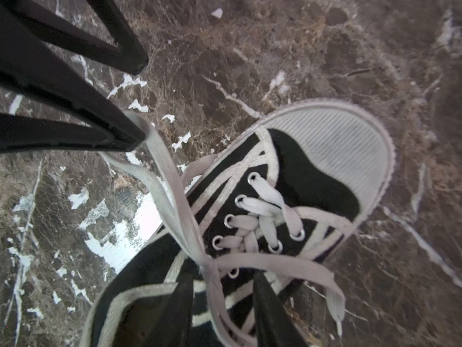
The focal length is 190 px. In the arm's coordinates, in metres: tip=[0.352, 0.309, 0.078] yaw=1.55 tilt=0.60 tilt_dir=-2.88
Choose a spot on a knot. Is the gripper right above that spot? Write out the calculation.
Knot: at (207, 266)
Going straight down, the gripper lands at: (223, 279)
Error right in the picture ≈ -0.008 m
Error up in the picture ≈ 0.007 m
Picture right, in the arm's axes = (cos(yaw), sin(yaw)) = (cos(1.55), sin(1.55)) = (0.021, 1.000)
Picture up, in the arm's axes = (-sin(yaw), cos(yaw)) = (-1.000, 0.021)
Move = error right * picture right + error up * picture up = -0.008 * (0.021, 1.000) + 0.007 * (-1.000, 0.021) = (-0.007, -0.008) m
Goal = tip + move = (0.352, 0.309) + (-0.007, -0.008) = (0.345, 0.301) m
Distance to move = sqrt((-0.007)^2 + (-0.008)^2) = 0.011 m
Lined up (within 0.02 m)? 0.011 < 0.02, so yes
